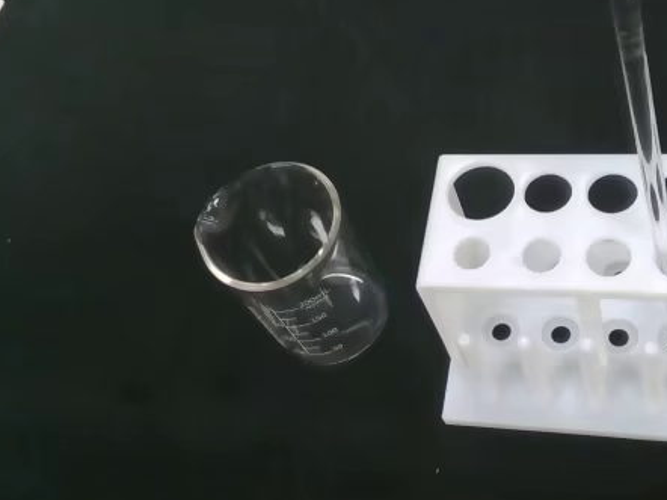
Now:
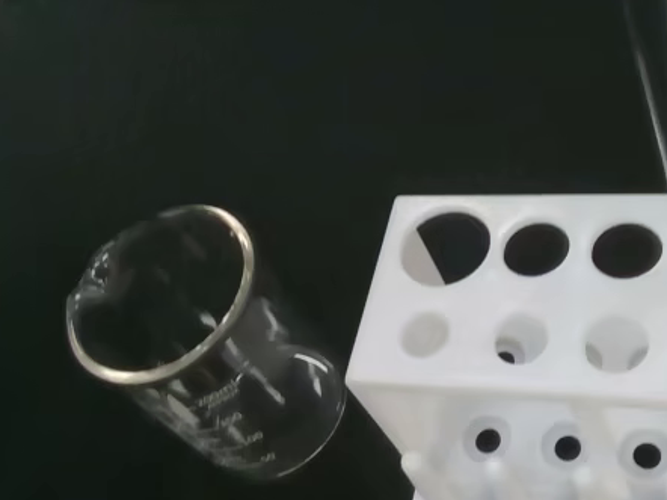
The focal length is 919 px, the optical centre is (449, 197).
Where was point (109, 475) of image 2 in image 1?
[205, 366]
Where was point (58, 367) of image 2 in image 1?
[147, 286]
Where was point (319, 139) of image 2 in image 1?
[345, 100]
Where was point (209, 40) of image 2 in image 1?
[237, 10]
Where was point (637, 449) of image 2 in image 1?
[611, 333]
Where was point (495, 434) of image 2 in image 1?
[507, 327]
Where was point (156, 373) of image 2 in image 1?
[278, 284]
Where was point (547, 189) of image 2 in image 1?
[536, 142]
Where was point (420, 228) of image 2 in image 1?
[459, 178]
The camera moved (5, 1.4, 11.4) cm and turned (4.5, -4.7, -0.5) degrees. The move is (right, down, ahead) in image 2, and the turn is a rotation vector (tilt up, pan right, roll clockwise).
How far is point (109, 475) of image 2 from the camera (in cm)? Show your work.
In image 1: (205, 366)
Lens distortion: small
Corrected for the turn = (205, 366) rotated by (-4.5, 4.7, 0.5) degrees = (279, 436)
Disparity in x = 279 − 109 = 170 px
Pixels from centre = 279 − 449 = -170 px
Depth = (focal length × move right − pixels from centre × move ahead) / disparity = (919 × 5 − (-170) × 11.4) / 170 = (4595 − (-1938)) / 170 = 6533 / 170 = 38.4 cm
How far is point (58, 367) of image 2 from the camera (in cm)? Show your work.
In image 1: (147, 286)
Lens distortion: small
Corrected for the turn = (147, 286) rotated by (-4.5, 4.7, 0.5) degrees = (225, 354)
Disparity in x = 225 − 58 = 167 px
Pixels from centre = 225 − 449 = -224 px
Depth = (focal length × move right − pixels from centre × move ahead) / disparity = (919 × 5 − (-224) × 11.4) / 167 = (4595 − (-2553.6)) / 167 = 7148.6 / 167 = 42.8 cm
